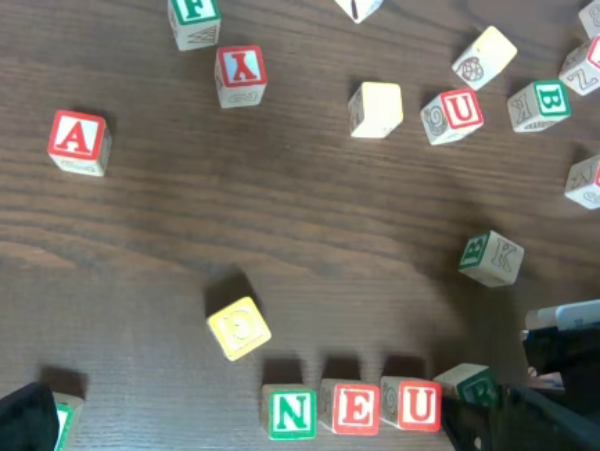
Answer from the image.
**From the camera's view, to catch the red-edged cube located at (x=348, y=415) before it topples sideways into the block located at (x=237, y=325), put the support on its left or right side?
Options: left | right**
left

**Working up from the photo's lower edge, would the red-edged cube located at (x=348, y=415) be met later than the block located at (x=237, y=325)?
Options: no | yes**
no

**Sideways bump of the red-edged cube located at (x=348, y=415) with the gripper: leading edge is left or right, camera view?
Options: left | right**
right

